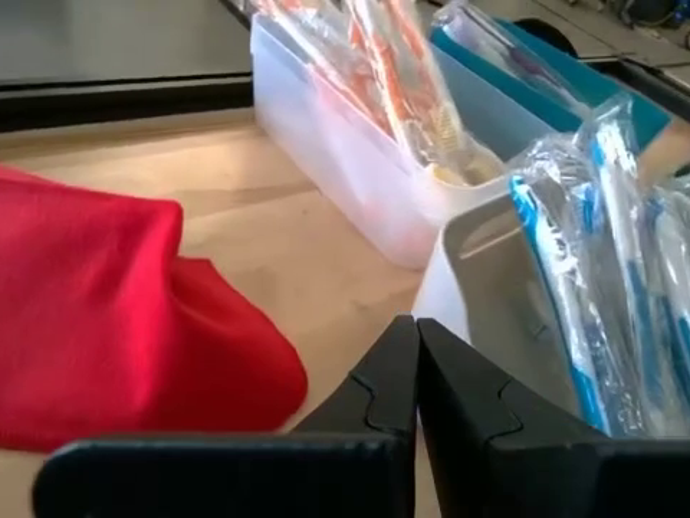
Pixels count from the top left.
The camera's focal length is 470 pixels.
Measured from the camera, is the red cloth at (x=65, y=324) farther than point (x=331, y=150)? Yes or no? no
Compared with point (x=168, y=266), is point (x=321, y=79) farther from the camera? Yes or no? yes
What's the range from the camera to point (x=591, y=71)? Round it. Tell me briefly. The camera is 15 in from point (x=591, y=71).
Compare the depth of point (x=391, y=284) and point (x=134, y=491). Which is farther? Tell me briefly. Point (x=391, y=284) sits farther back.
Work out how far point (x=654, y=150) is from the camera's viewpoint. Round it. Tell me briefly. 20 in.
